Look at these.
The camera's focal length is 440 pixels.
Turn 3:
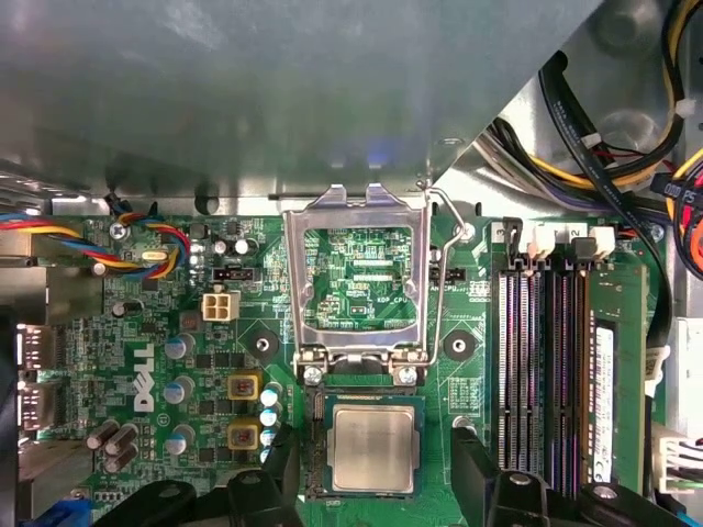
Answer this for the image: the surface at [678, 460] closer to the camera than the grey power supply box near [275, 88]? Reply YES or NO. NO
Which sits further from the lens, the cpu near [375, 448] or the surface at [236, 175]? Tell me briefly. The cpu near [375, 448], I'd say.
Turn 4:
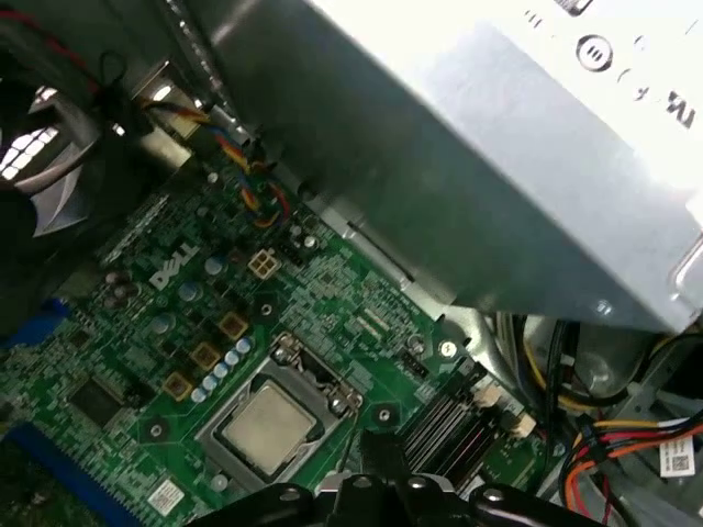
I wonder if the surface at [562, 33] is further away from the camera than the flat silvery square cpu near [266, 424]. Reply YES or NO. NO
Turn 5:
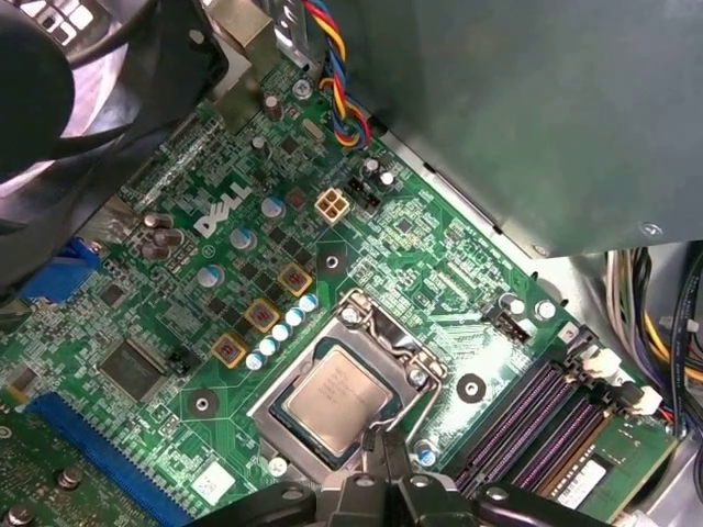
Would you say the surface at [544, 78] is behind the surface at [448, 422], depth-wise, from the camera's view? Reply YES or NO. NO
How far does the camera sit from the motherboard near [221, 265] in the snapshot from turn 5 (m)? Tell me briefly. 0.173 m from the camera.
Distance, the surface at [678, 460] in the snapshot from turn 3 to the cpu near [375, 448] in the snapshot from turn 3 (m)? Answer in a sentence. I'd say 0.102 m.
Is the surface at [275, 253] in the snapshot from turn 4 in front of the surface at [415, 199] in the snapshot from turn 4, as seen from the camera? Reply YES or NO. NO
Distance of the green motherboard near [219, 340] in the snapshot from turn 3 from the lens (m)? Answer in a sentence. The depth is 0.170 m.
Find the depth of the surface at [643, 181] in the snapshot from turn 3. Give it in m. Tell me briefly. Maybe 0.173 m.
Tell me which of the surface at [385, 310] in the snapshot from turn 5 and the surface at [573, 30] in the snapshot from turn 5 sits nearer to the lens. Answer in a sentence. The closer one is the surface at [573, 30] in the snapshot from turn 5.
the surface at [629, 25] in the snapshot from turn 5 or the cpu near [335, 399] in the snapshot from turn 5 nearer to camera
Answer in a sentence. The surface at [629, 25] in the snapshot from turn 5 sits closer.
